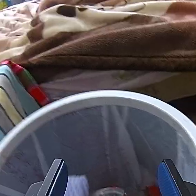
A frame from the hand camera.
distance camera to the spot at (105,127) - 274 mm
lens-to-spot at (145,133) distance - 249 mm
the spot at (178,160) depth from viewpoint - 206 mm
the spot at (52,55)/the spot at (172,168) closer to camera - the spot at (172,168)
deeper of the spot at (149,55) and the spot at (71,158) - the spot at (149,55)
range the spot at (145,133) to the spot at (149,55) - 280 mm
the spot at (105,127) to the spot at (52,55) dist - 296 mm
